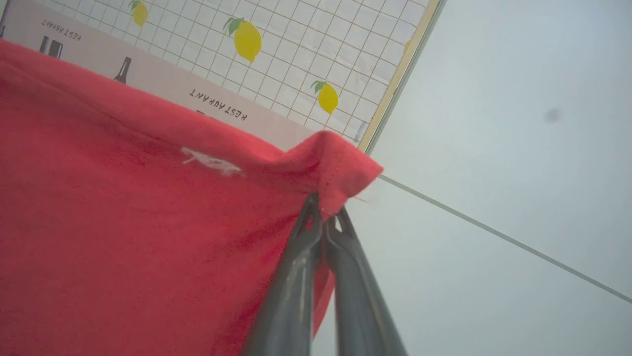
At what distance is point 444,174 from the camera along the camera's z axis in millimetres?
739

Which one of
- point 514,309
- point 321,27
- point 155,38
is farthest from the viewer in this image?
point 514,309

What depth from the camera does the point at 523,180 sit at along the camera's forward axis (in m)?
0.710

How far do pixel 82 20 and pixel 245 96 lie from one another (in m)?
0.553

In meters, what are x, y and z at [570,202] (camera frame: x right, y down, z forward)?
(0.767, 0.078, 0.701)

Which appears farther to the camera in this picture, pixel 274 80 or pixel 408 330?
pixel 408 330

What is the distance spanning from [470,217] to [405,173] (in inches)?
9.59

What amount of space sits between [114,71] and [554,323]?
5.031ft

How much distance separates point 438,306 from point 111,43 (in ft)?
4.140

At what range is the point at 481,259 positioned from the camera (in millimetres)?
754

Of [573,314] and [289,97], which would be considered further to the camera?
[573,314]

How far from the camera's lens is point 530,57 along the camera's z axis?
1.793 feet

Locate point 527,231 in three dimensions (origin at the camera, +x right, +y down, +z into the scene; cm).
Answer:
(64.9, 16.7, 72.6)

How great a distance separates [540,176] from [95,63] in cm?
134.0

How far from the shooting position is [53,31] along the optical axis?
2.217 feet

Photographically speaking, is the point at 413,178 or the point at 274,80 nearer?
the point at 274,80

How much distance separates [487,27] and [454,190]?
0.434 metres

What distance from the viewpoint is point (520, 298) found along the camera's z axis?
0.746m

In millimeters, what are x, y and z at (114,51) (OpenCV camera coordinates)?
(-564, -354, 659)

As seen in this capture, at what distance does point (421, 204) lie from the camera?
0.767m

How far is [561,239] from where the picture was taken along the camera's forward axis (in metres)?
0.715

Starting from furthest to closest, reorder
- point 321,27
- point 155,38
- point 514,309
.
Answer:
1. point 514,309
2. point 155,38
3. point 321,27

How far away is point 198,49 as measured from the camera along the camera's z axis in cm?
63.5
